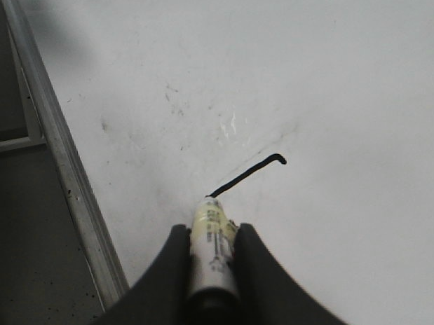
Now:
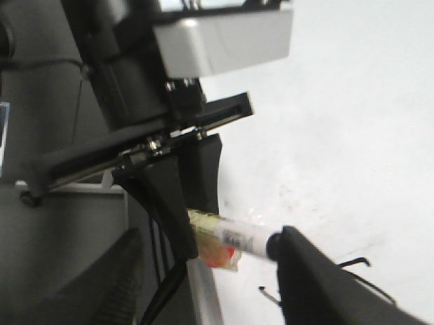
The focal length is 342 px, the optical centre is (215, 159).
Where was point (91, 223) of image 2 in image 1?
[28, 182]
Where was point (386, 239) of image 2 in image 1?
[301, 123]
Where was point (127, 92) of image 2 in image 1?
moved
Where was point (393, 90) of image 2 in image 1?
out of view
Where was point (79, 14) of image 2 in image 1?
moved
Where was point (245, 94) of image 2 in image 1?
moved
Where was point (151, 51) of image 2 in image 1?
moved
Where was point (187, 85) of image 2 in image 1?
out of view
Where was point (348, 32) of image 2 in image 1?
out of view
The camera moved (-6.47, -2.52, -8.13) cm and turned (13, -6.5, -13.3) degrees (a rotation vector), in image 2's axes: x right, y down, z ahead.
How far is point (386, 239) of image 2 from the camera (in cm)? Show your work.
Match in image 1: (301, 123)
Lens distortion: small
Corrected for the turn = (301, 123) rotated by (-13, 6.5, 13.3) degrees = (342, 227)
Disparity in x = 342 - 386 = -44 px
Pixels from centre = 342 - 215 = 127 px
Depth = (focal length * move right - pixels from centre * move ahead) / disparity = (342 * (-6.47) - 127 * (-8.13)) / (-44) = (-2212.74 - (-1032.51)) / (-44) = -1180.23 / (-44) = 26.8 cm
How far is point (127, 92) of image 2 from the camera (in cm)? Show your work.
Match in image 1: it moved, so can't triangulate
Estimated depth ≈ 20.7 cm
